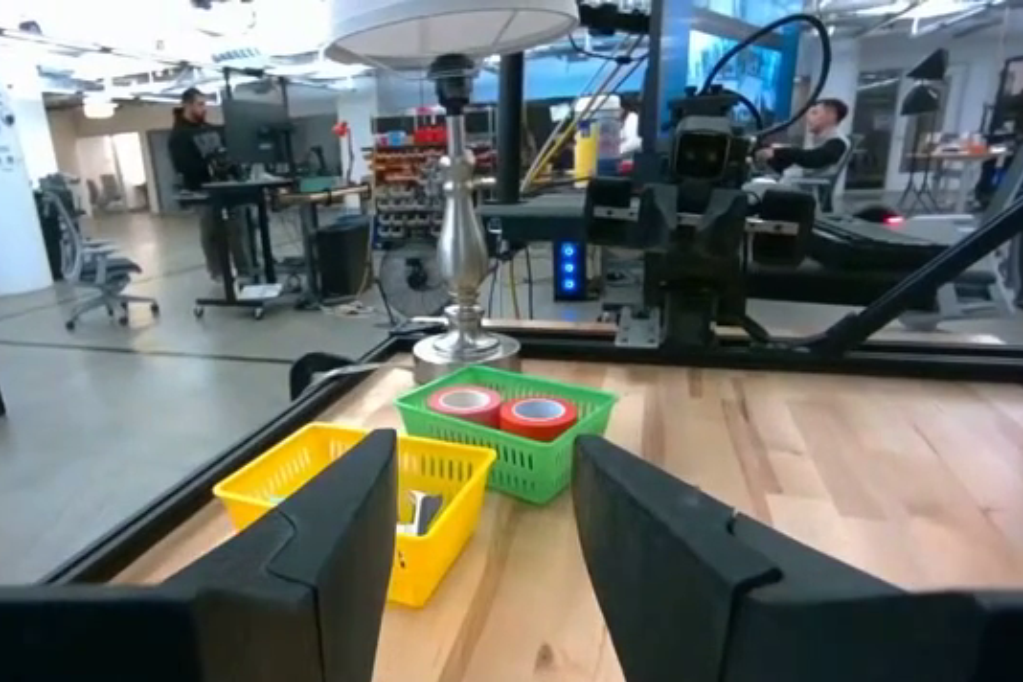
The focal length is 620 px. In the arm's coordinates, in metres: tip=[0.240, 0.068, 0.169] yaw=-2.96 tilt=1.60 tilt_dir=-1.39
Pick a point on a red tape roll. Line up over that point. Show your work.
Red tape roll: pixel (535, 418)
Going straight down, the gripper lands: below the picture
Gap right in the picture ≈ 0.063 m
Gap up in the picture ≈ 0.354 m
Picture right, in the arm's axes = (cos(yaw), sin(yaw)) = (cos(-2.96), sin(-2.96)) = (-0.984, -0.181)
Picture up, in the arm's axes = (-sin(yaw), cos(yaw)) = (0.181, -0.984)
Move = gap right × picture right + gap up × picture up = 0.063 × (-0.984, -0.181) + 0.354 × (0.181, -0.984) = (0.002, -0.360) m
Target = tip + move = (0.240, 0.068) + (0.002, -0.360) = (0.242, -0.292) m
Length of the move = √(0.002² + (-0.360)²) = 0.360 m
Lined up already (within 0.02 m)? 0.360 ≥ 0.02, so no
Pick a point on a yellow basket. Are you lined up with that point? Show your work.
Yellow basket: pixel (443, 468)
Going straight down, the gripper lands: below the picture
Gap right in the picture ≈ -0.011 m
Gap up in the picture ≈ 0.300 m
Picture right, in the arm's axes = (cos(yaw), sin(yaw)) = (cos(-2.96), sin(-2.96)) = (-0.984, -0.181)
Picture up, in the arm's axes = (-sin(yaw), cos(yaw)) = (0.181, -0.984)
Move = gap right × picture right + gap up × picture up = -0.011 × (-0.984, -0.181) + 0.300 × (0.181, -0.984) = (0.065, -0.293) m
Target = tip + move = (0.240, 0.068) + (0.065, -0.293) = (0.305, -0.225) m
Length of the move = √(0.065² + (-0.293)²) = 0.300 m
Lined up (within 0.02 m)? 0.300 ≥ 0.02, so no
